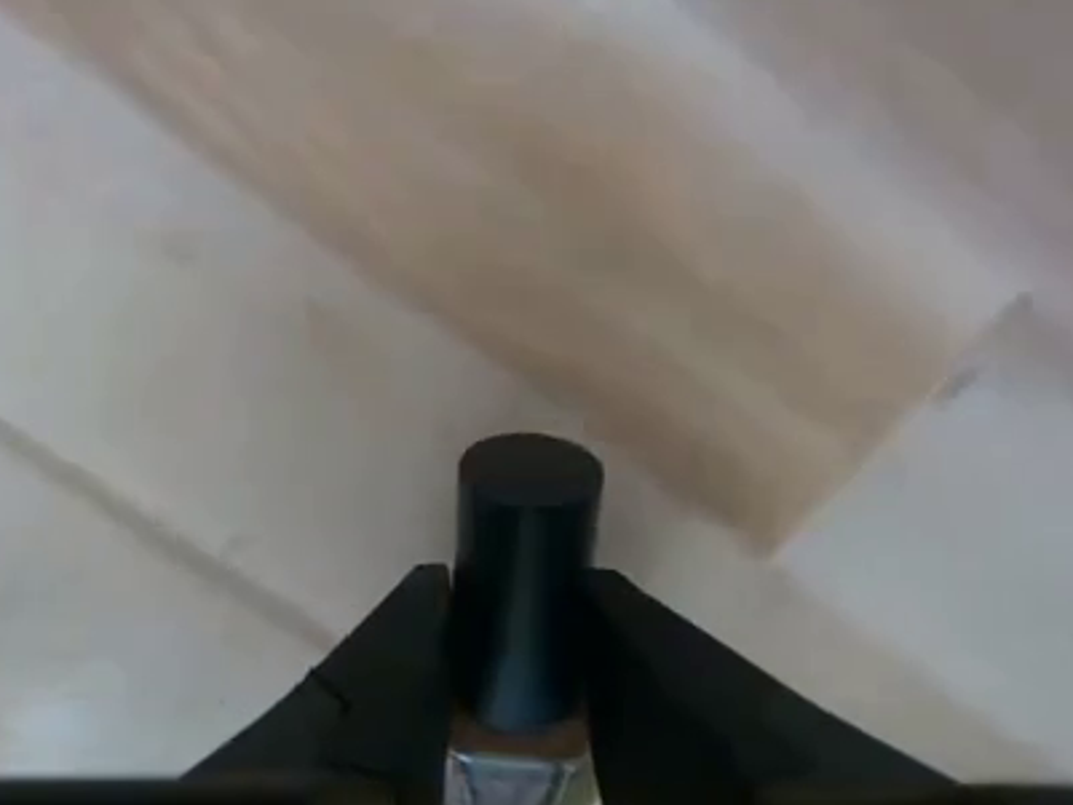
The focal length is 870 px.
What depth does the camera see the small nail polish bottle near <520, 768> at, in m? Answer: Maybe 0.093m.
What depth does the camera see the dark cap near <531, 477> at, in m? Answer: Maybe 0.091m.
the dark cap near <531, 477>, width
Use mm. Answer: Around 13mm, I'd say.
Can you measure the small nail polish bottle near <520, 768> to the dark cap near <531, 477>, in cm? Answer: Roughly 3.2cm in a straight line.
